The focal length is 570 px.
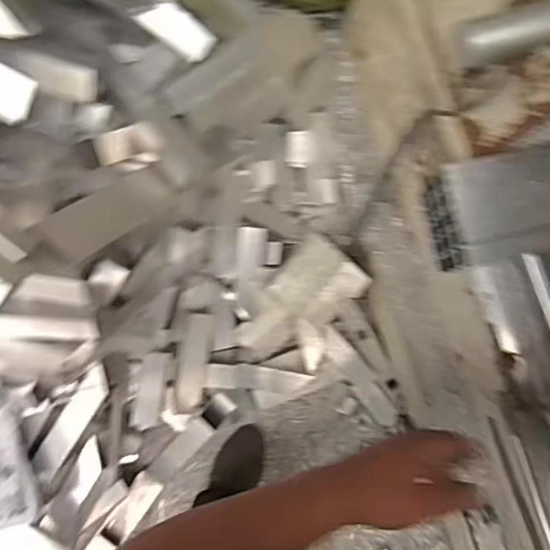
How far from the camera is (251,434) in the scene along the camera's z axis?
4.118 ft

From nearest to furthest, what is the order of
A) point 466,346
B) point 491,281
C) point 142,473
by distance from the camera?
point 491,281 → point 466,346 → point 142,473

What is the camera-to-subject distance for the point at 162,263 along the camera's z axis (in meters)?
1.109

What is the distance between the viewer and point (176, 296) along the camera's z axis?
1197 mm

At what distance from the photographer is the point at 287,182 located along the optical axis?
118.2cm

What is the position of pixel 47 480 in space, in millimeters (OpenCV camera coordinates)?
(-419, 378, 1048)

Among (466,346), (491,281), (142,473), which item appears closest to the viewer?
(491,281)

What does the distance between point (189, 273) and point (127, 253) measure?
133 mm

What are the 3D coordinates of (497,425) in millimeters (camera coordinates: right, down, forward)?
(415, 281, 1064)

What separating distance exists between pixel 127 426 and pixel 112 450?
0.051m

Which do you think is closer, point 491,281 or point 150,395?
point 491,281

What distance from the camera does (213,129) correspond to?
3.440ft

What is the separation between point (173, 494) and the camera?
122.5 centimetres

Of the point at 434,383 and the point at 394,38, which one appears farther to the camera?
the point at 434,383

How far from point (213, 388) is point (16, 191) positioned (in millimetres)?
560

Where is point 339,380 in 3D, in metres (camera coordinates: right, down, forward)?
(0.143, 0.233, 1.264)

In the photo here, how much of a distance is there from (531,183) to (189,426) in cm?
82.6

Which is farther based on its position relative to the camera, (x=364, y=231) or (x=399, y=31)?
(x=364, y=231)

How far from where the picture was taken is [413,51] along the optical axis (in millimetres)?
886

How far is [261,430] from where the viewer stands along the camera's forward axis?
126.0cm

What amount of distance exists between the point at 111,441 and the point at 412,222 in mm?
721

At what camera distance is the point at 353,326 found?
123.9 cm

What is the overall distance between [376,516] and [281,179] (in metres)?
0.814
